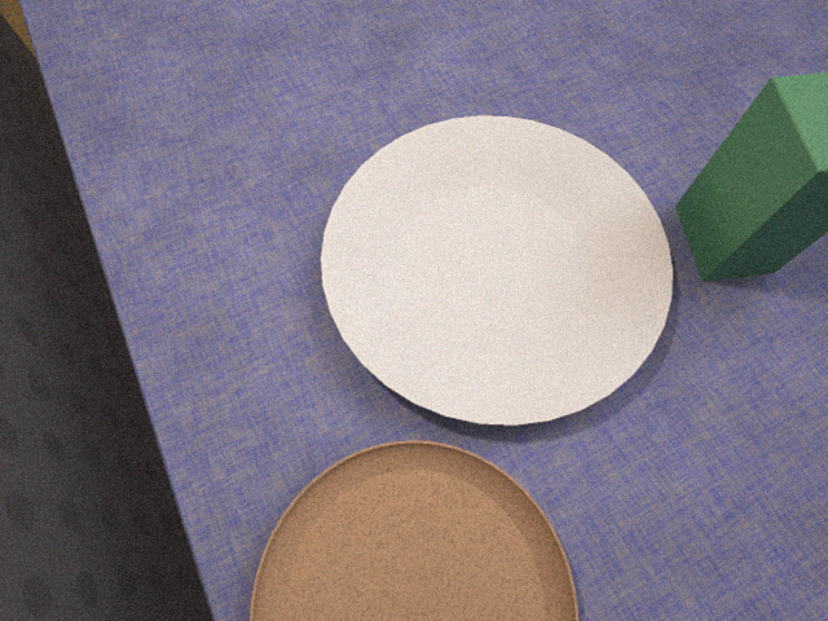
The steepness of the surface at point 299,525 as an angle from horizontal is 35 deg.
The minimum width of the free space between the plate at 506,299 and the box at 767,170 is 1 inch.
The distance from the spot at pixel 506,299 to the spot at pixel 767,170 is 6 inches.
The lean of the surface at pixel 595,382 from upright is 65 deg.
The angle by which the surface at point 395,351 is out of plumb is 65 deg.
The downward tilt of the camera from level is 67 deg.
